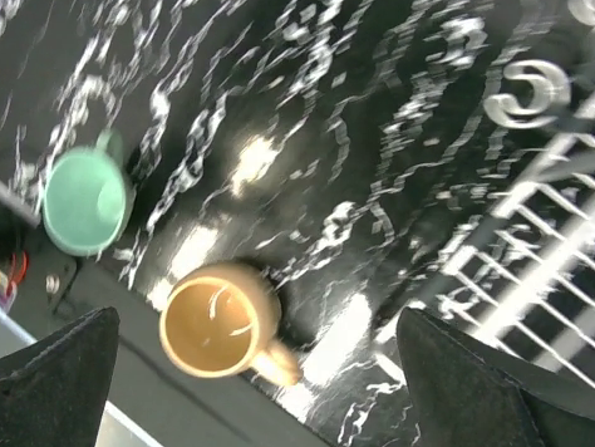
Could you tell me how far to the left or right the tan cup is from the fingers? (in cm) Tell me briefly.
Answer:
Best guess: 3.9 centimetres to the left.
To get my fingers lined up with the dish rack at pixel x=551, y=280, which way and how far do I move sideways? (in cm) Tell me briefly.
Answer:
Around 25.6 centimetres to the right.
how far do the fingers have to go forward to get to the tan cup
(in cm) Tell me briefly.
Answer:
Approximately 18.1 centimetres.
